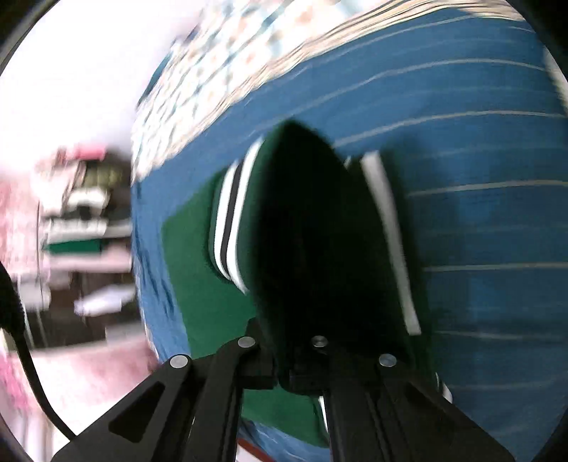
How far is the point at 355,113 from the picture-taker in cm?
18.2

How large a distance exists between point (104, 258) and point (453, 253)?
2.233 meters

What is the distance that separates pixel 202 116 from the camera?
38.3 centimetres

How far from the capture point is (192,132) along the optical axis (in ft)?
1.359

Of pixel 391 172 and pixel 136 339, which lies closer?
pixel 391 172

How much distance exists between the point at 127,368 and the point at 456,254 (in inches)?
104.41

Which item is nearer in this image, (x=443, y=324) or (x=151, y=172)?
(x=443, y=324)

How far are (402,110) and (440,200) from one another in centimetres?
9.0

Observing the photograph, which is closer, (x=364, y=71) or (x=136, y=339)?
(x=364, y=71)

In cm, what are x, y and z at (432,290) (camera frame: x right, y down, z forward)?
(11.6, 3.9, 13.9)

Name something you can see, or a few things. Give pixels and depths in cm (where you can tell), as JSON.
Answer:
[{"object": "green garment", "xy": [199, 256]}, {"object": "patterned cloth", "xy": [220, 64], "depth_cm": 33.0}, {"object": "blue striped bedsheet", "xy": [479, 220]}]

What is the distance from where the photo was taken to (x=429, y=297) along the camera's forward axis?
0.140 m

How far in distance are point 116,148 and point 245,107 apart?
173.6 cm

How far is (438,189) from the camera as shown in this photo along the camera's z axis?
0.136m

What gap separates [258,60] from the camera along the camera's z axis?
10.41 inches

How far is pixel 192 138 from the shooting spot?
41.1 cm

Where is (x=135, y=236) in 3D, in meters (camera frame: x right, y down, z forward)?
(-0.721, -0.023, 0.869)

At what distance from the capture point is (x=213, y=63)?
0.345 meters
